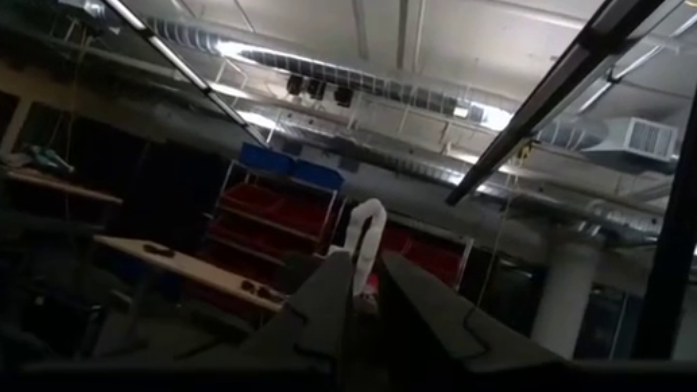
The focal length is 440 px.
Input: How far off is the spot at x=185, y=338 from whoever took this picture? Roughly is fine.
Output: 3.7 metres
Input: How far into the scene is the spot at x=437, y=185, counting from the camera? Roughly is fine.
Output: 5.1 metres
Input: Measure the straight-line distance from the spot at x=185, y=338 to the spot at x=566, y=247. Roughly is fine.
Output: 4.2 metres
